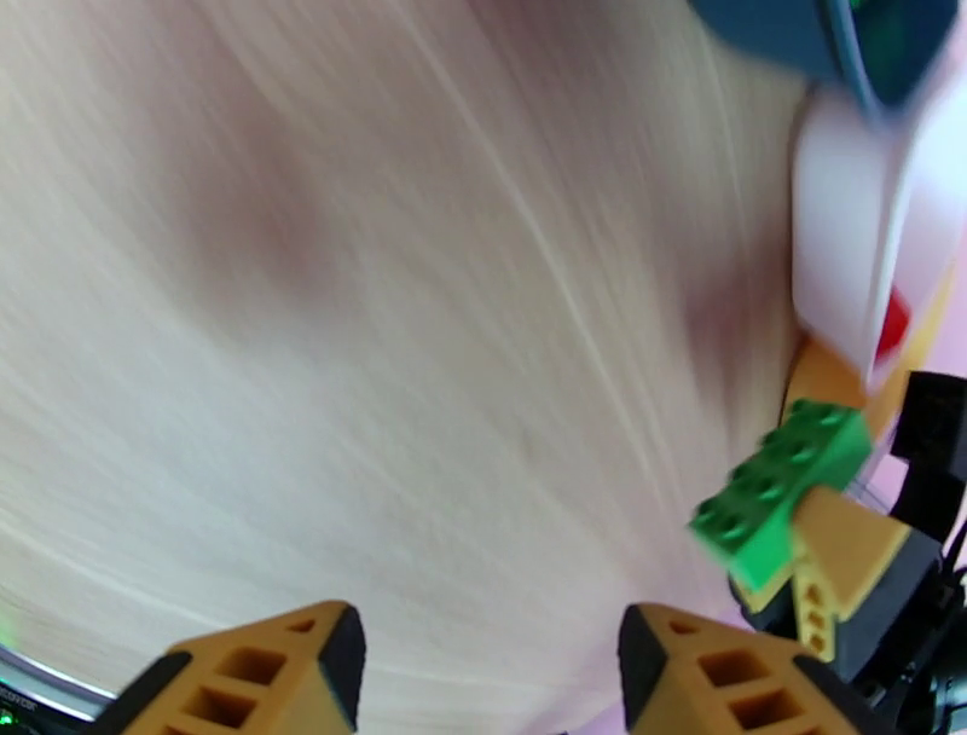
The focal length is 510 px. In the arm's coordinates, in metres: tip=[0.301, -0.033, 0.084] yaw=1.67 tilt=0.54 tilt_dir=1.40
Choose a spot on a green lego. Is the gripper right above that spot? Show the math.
Green lego: at (821, 447)
Going straight down, the gripper lands at: (360, 411)
Offset right in the picture ~ 0.108 m
Offset up in the picture ~ 0.001 m
Picture right, in the arm's axes = (cos(yaw), sin(yaw)) = (cos(1.67), sin(1.67)) = (-0.099, 0.995)
Picture up, in the arm's axes = (-sin(yaw), cos(yaw)) = (-0.995, -0.099)
Move = offset right * picture right + offset up * picture up = 0.108 * (-0.099, 0.995) + 0.001 * (-0.995, -0.099) = (-0.012, 0.107) m
New position = tip + move = (0.301, -0.033) + (-0.012, 0.107) = (0.289, 0.074) m
Distance to move = sqrt((-0.012)**2 + 0.107**2) = 0.108 m
Lined up (within 0.02 m)? 0.108 >= 0.02, so no
